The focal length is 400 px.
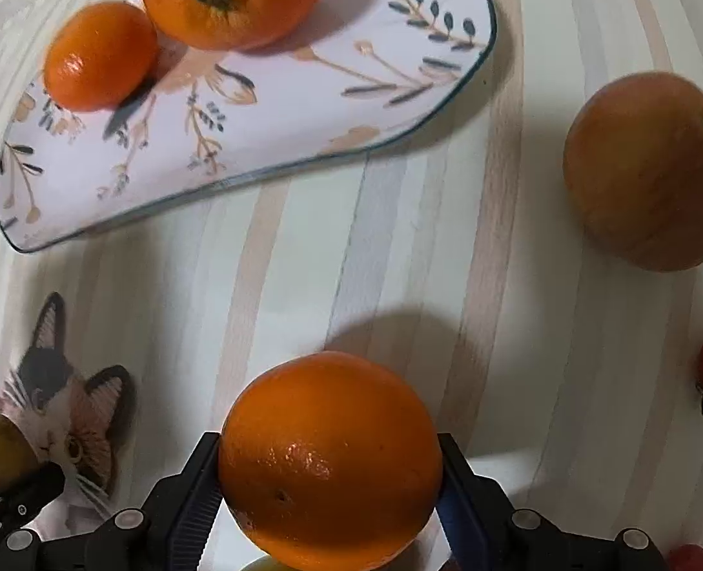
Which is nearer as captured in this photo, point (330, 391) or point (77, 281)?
point (330, 391)

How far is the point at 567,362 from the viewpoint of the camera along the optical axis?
12.3 centimetres

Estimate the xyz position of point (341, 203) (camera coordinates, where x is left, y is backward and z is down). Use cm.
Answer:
(0.3, -14.7, -3.1)

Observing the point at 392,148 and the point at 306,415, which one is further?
the point at 392,148

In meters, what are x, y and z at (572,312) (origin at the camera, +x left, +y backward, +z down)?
(-0.078, -0.125, 0.007)

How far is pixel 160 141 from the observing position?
162mm

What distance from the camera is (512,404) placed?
12.4cm

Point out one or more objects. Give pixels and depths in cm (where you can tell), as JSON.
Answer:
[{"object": "floral plate", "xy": [264, 113], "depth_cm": 15.2}, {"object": "tan round fruit", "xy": [658, 171]}]

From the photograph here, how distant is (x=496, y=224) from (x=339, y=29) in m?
0.109

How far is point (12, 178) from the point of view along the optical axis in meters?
0.171

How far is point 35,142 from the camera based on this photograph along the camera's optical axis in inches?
7.15

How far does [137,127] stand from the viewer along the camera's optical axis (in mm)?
168

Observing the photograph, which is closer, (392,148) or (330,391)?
(330,391)

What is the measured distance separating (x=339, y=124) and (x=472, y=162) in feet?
0.164

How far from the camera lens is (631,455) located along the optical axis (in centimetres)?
11.1

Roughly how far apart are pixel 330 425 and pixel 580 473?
100mm

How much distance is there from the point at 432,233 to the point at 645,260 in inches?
2.92

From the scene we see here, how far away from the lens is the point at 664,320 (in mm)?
116
